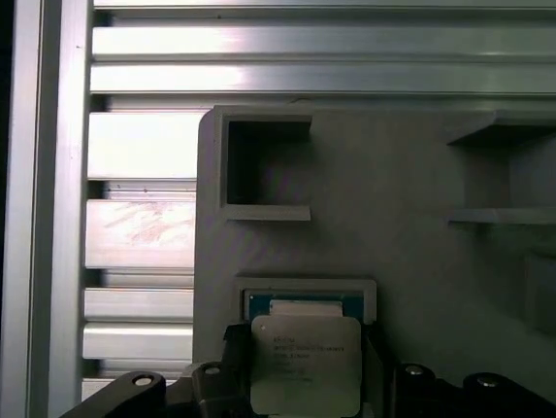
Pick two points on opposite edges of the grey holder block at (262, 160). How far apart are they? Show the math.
True span ≈ 3.8 cm
Edges: (262, 220), (263, 108)
Span in the image = sqrt((263 - 262)^2 + (220 - 108)^2) = 112 px
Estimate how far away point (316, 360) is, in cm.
14.6
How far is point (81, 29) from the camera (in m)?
0.178
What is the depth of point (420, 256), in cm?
16.4
